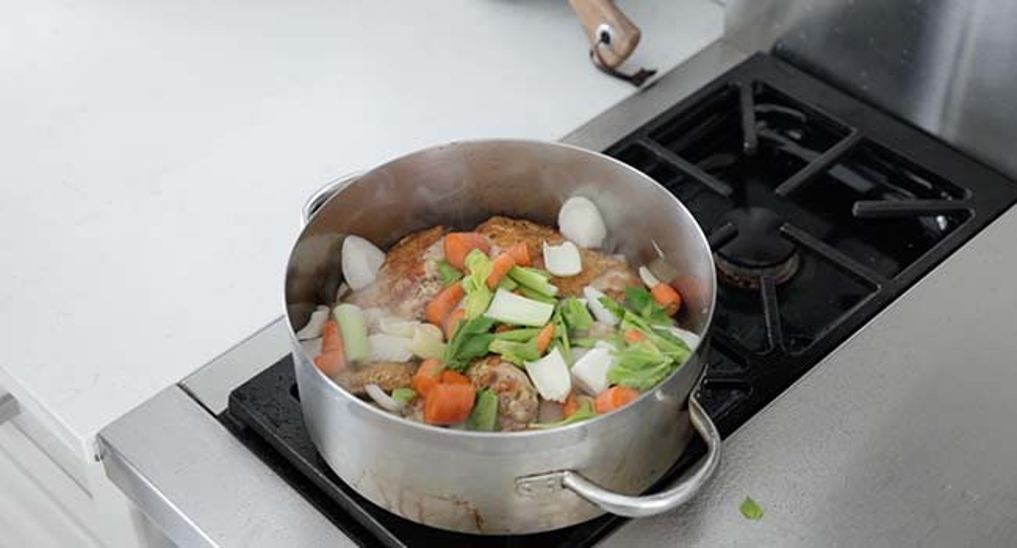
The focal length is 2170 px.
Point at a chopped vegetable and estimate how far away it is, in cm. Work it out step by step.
Position in the image: (518, 310)
Edge pixels: (490, 306), (551, 313)
Apparent size = sqrt((551 - 490)^2 + (313 - 306)^2) = 61 px
Physical size: about 4.2 cm
Depth = focal length * physical size / apparent size = 2170 * 4.2 / 61 = 149.4 cm
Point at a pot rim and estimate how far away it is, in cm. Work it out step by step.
Position in the image: (515, 432)
Edge pixels: (293, 348), (715, 266)
Apparent size = sqrt((715 - 293)^2 + (348 - 266)^2) = 430 px
Physical size: about 27.6 cm
Depth = focal length * physical size / apparent size = 2170 * 27.6 / 430 = 139.3 cm
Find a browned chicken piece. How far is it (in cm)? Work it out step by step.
Position in the image: (592, 259)
Edge pixels: (485, 221), (639, 284)
Apparent size = sqrt((639 - 485)^2 + (284 - 221)^2) = 166 px
Physical size: about 11.8 cm
Depth = focal length * physical size / apparent size = 2170 * 11.8 / 166 = 154.3 cm
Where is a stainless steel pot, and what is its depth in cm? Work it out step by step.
Position in the image: (506, 457)
Edge pixels: (415, 154), (584, 520)
Apparent size = sqrt((584 - 415)^2 + (520 - 154)^2) = 403 px
Physical size: about 26.1 cm
Depth = focal length * physical size / apparent size = 2170 * 26.1 / 403 = 140.5 cm
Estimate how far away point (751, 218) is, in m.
1.67
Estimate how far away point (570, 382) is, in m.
1.44
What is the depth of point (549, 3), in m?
1.93
